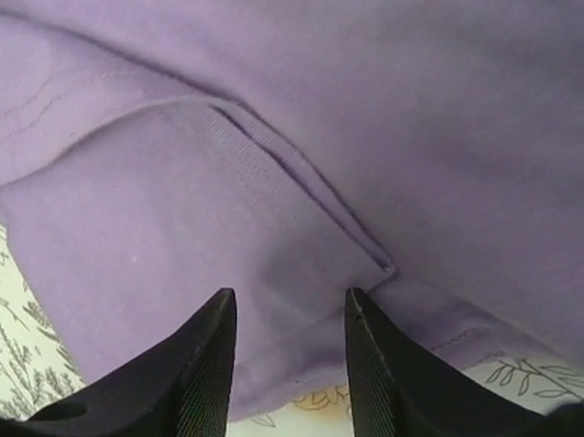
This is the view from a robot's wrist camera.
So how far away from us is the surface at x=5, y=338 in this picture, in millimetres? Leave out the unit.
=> 264
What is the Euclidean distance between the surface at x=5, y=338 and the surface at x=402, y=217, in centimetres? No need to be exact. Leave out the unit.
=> 21
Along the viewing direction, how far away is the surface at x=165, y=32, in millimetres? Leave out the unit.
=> 142
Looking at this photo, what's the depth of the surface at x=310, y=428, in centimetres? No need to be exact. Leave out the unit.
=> 19
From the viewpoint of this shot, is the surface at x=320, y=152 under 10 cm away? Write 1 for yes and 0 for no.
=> 0
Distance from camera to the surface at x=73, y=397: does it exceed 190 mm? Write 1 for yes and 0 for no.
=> 0
